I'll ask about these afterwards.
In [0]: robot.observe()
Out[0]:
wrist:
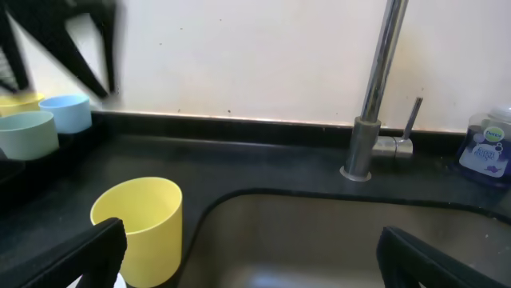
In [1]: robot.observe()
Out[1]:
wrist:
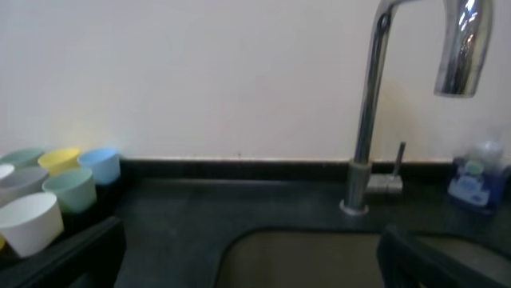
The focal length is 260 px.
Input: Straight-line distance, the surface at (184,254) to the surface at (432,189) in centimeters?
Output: approx. 47.9 centimetres
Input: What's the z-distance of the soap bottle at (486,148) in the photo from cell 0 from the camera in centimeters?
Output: approx. 39.6 centimetres
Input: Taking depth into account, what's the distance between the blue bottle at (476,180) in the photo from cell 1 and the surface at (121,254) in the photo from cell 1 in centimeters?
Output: approx. 54.7 centimetres
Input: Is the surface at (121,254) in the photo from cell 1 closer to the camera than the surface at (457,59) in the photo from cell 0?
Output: yes
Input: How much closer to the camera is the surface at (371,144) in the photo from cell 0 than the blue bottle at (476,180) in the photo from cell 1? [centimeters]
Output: 6.1 centimetres
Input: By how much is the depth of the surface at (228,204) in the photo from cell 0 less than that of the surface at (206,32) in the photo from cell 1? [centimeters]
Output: 11.4 centimetres
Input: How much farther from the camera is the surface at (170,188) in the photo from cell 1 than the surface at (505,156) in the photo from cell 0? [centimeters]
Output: 16.8 centimetres
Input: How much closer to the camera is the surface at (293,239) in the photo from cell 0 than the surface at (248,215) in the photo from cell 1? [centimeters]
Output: 10.3 centimetres
